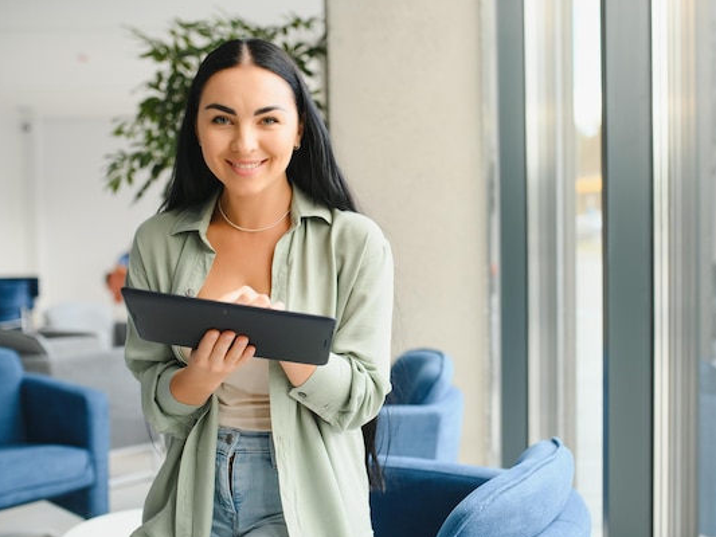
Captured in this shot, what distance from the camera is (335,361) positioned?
1397 mm

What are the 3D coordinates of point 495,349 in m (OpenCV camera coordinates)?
(0.57, 0.34, 3.88)

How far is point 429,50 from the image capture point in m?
3.86

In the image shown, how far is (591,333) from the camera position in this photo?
3320mm

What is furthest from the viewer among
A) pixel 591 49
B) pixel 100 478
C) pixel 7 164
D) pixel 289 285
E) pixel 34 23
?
pixel 7 164

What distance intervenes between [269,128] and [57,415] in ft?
9.68

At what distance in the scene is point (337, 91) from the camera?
404cm

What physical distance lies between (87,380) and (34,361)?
0.31m

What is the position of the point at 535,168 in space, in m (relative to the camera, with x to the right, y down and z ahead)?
(0.70, -0.40, 3.67)

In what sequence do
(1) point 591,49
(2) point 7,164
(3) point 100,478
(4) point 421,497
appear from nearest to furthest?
(4) point 421,497 < (1) point 591,49 < (3) point 100,478 < (2) point 7,164

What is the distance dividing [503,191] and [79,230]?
1337 cm

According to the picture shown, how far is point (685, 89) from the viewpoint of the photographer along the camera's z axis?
8.37 feet

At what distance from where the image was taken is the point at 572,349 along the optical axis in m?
3.50

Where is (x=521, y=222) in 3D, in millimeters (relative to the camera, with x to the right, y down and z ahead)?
(655, -185, 3698)

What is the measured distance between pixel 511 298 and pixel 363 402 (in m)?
2.40

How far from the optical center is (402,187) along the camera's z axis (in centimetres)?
395

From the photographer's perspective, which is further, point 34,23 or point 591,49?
point 34,23

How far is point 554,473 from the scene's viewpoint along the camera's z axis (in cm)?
184

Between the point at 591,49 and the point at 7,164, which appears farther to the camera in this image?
the point at 7,164

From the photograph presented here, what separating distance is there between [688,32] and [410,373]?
1487mm

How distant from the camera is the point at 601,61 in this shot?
2677 mm

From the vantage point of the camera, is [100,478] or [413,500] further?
[100,478]

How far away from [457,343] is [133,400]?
216 cm
